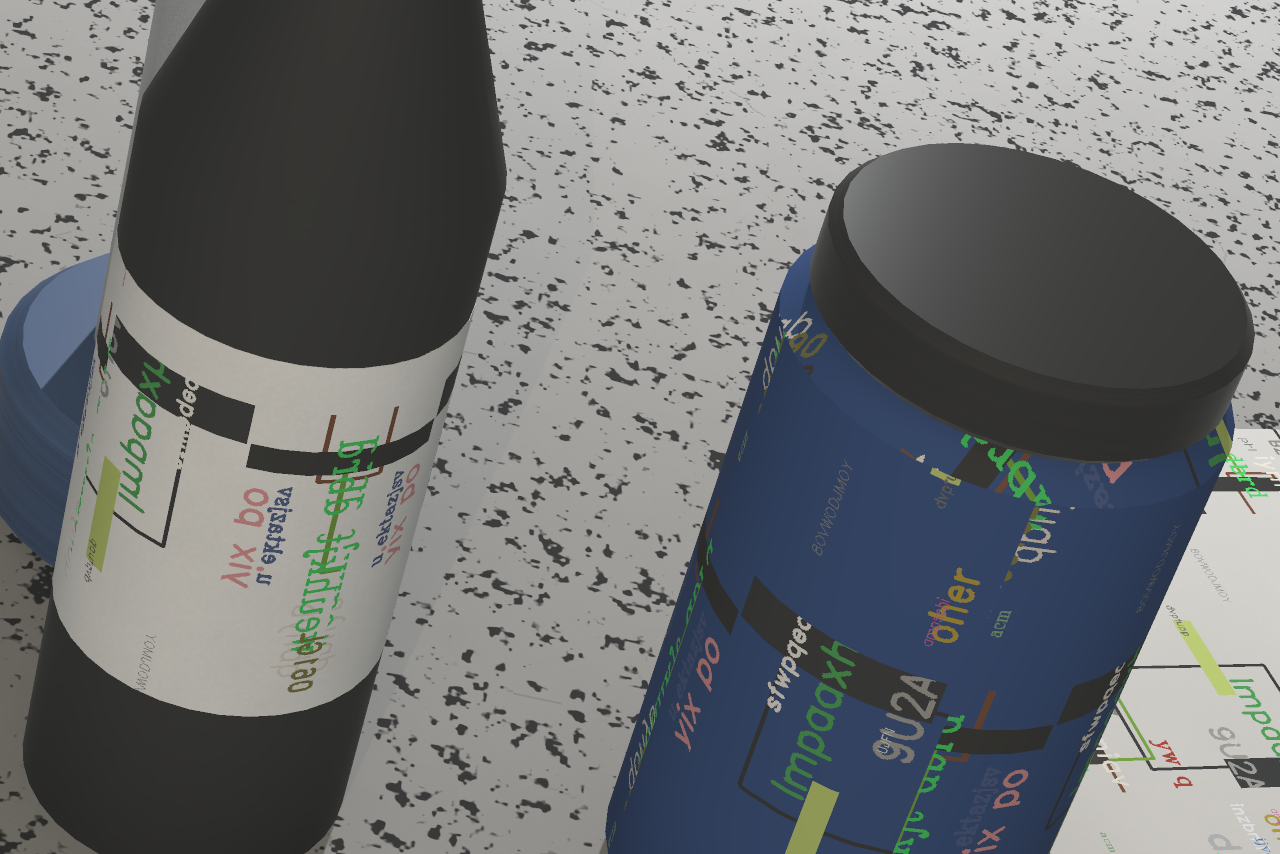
Estimate the distance between the camera and the jar at pixel (939, 517). Tell me briefly.
Roughly 502 mm from the viewpoint.
Estimate the distance between the camera and the point at (313, 258). Tell me briefly.
Roughly 486 mm from the viewpoint.
Estimate the distance between the camera and the point at (499, 686). Tell me briefly.
Roughly 627 mm from the viewpoint.
Estimate the distance between the camera and the point at (727, 693). Tell me briefly.
Roughly 542 mm from the viewpoint.
Estimate the distance between the camera and the point at (366, 229). Tell me briefly.
Roughly 486 mm from the viewpoint.
Estimate the distance between the camera and the point at (885, 178). Tell me briefly.
Roughly 527 mm from the viewpoint.
Let me know the depth of the point at (184, 197). Tell me briefly.
Maybe 489 mm.
I'd like the distance from the camera to the point at (834, 514). Tell me briefly.
Roughly 512 mm from the viewpoint.
